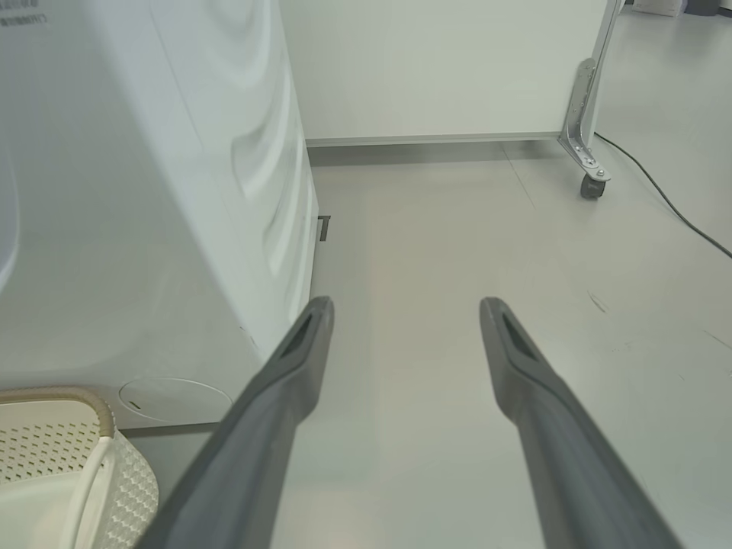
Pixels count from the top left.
(1) checking depth order, the spot at x=580, y=377 or the spot at x=45, y=414 nearer the camera?
Solution: the spot at x=45, y=414
(2) Please give distance of the spot at x=106, y=454 from the spot at x=720, y=420.
Solution: 63.8 centimetres
(3) From where this photo was taken, how far away is the spot at x=660, y=453?
Solution: 37.3 centimetres
(4) Of the spot at x=720, y=420 and the spot at x=507, y=206, which has the smaller depth?
Solution: the spot at x=720, y=420
(5) Need depth of the spot at x=458, y=444 from the camera.
Solution: 40.9 centimetres
(6) What distance is the spot at x=106, y=454 from the camera at?
Solution: 29.3 centimetres
